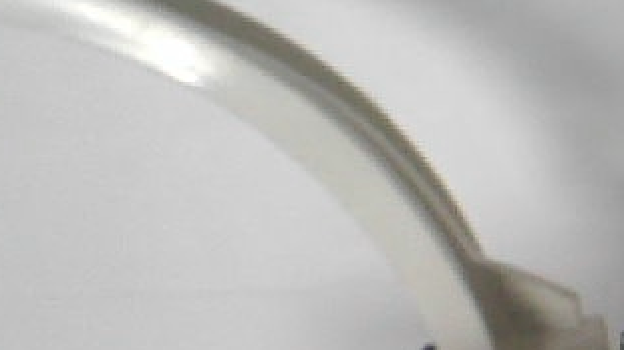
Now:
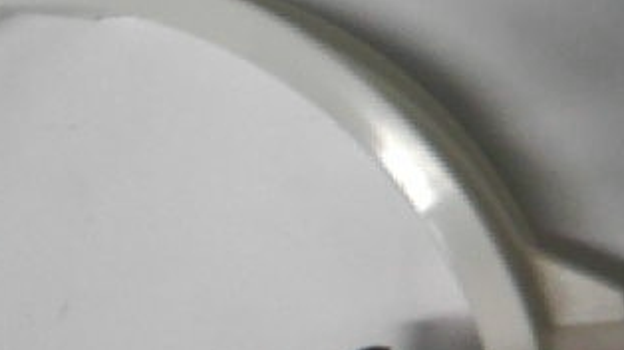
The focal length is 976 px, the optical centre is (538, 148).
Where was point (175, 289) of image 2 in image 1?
out of view
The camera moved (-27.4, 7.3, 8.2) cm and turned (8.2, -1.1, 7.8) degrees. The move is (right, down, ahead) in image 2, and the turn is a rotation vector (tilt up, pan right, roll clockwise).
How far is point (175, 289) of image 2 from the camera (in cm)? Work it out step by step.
Same point in image 1: out of view, so can't triangulate
Depth by eye ≈ 13.1 cm
